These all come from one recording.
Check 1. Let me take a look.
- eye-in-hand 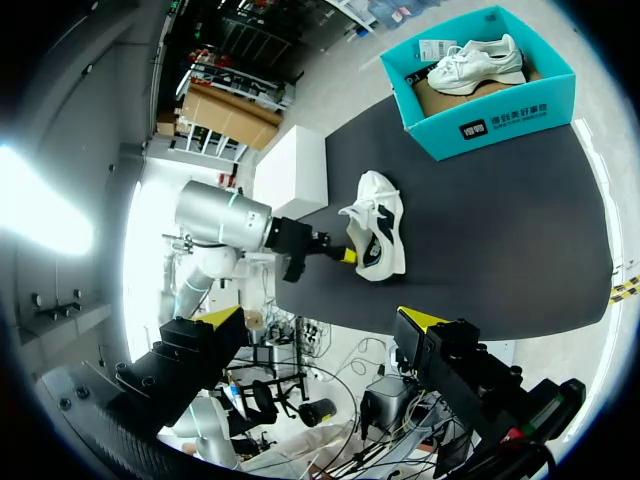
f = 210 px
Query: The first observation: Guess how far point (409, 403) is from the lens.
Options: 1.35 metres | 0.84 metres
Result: 0.84 metres
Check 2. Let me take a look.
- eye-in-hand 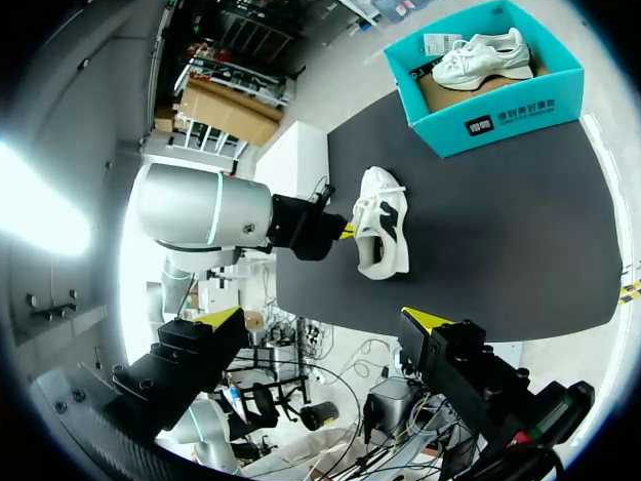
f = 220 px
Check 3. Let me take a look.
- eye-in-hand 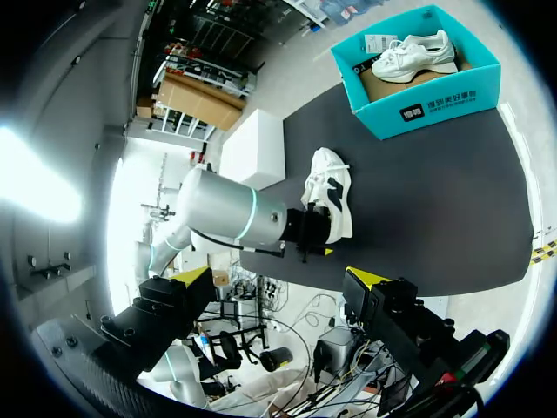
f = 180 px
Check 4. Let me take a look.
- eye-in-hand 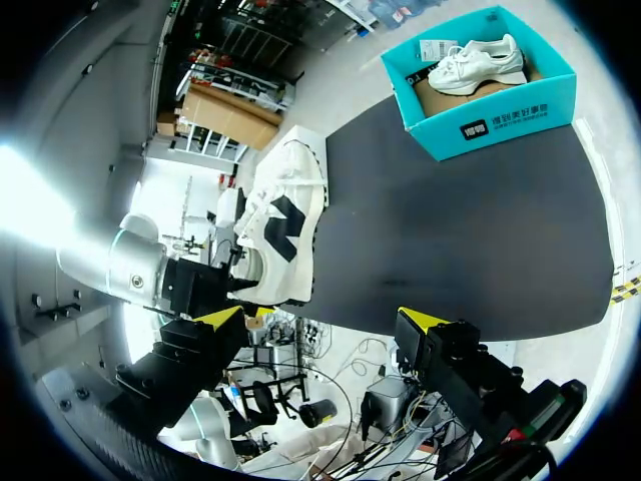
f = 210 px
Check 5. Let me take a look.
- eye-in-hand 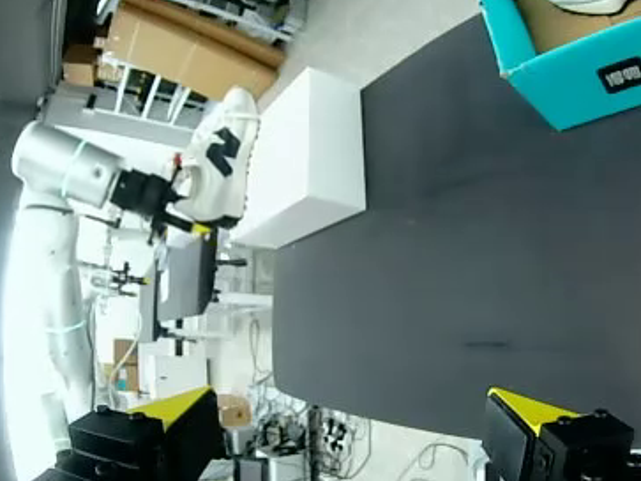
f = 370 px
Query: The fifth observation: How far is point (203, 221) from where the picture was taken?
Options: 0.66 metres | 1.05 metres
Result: 0.66 metres
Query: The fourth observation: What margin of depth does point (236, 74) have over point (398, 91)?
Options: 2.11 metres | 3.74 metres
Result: 2.11 metres
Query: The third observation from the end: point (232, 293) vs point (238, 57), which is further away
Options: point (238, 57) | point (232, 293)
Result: point (238, 57)
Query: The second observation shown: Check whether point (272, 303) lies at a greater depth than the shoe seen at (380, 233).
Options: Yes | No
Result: Yes
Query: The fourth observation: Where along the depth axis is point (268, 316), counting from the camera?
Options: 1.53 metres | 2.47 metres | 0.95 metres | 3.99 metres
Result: 2.47 metres
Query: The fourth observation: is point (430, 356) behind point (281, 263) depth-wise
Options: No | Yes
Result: No
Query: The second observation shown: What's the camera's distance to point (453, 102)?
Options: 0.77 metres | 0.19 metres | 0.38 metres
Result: 0.38 metres
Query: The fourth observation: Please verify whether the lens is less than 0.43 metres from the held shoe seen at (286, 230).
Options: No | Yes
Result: Yes
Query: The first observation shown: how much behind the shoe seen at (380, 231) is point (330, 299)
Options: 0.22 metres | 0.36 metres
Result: 0.22 metres
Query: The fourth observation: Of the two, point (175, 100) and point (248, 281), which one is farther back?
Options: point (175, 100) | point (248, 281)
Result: point (175, 100)
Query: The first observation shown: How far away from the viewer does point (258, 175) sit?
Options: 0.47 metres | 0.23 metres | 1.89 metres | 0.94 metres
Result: 0.94 metres
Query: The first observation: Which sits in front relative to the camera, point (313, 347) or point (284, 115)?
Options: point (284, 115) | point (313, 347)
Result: point (313, 347)
